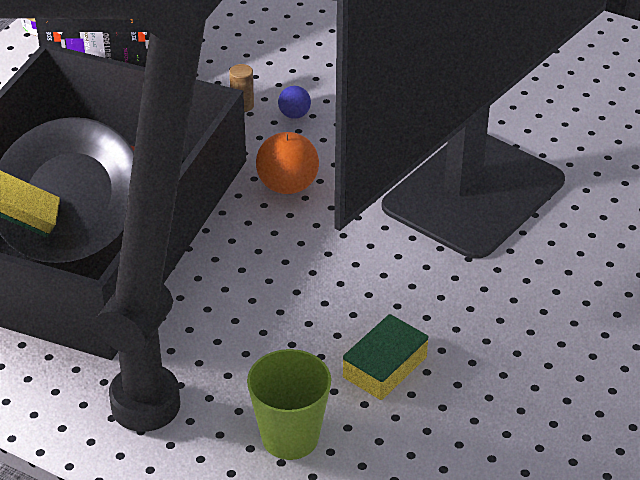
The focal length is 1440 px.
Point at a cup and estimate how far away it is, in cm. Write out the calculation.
Location: (289, 390)
Opposite edges: (272, 454), (296, 349)
Size in pixels = sqrt((296 - 272)**2 + (454 - 349)**2) = 108 px
Real size ~ 11.9 cm
Distance from the camera = focal length * real size / size in pixels = 1440 * 11.9 / 108 = 158.7 cm
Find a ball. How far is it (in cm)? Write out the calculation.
Location: (294, 102)
Opposite edges: (278, 102), (310, 102)
Size in pixels = 310 - 278 = 32 px
Real size ~ 4.5 cm
Distance from the camera = focal length * real size / size in pixels = 1440 * 4.5 / 32 = 202.5 cm
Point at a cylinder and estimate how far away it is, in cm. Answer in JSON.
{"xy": [243, 82], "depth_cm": 202.2}
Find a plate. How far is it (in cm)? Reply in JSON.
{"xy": [79, 182], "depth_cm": 183.0}
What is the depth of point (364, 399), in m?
1.66
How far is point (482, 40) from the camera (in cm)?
173.5
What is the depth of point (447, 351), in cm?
171.5
